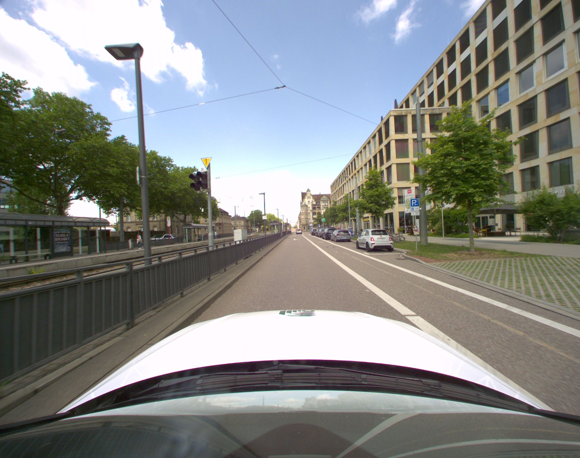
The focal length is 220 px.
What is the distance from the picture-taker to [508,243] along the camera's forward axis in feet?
46.2

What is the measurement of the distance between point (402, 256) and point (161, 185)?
40079 millimetres

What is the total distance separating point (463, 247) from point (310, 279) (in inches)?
463

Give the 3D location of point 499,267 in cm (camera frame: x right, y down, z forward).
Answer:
(720, 136, 762)

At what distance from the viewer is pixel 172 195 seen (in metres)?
40.1

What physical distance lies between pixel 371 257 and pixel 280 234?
23841 millimetres

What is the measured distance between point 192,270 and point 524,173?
35.8 meters

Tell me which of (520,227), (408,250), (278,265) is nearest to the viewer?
(278,265)

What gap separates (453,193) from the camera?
1032cm

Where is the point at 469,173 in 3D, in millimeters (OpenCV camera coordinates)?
(9259, -2838, 11469)

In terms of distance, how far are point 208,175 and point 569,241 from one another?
19507mm

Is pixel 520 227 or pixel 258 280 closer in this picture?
pixel 258 280

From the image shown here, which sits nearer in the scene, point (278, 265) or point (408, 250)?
point (278, 265)

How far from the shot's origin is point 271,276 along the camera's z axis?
7.25m

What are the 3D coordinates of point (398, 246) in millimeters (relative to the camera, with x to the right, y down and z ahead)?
(7986, 1420, 16537)

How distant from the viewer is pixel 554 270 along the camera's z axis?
6.64 meters

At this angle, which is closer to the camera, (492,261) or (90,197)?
(492,261)

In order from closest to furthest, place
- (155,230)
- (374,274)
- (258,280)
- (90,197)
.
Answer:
(258,280) → (374,274) → (90,197) → (155,230)

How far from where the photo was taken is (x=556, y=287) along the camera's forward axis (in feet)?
16.8

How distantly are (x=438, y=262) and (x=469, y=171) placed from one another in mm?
5705

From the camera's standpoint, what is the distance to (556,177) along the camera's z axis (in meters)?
22.0

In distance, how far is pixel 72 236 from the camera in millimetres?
16835

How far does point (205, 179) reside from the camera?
260 inches
